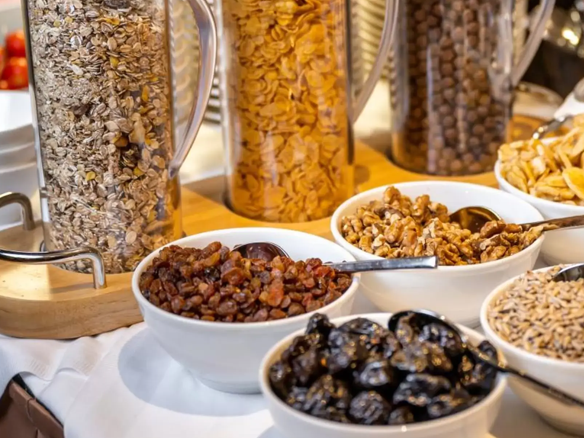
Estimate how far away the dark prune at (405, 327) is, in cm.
75.7
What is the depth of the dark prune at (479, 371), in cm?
71.8
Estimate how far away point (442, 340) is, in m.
0.746
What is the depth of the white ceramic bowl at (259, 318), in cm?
80.0
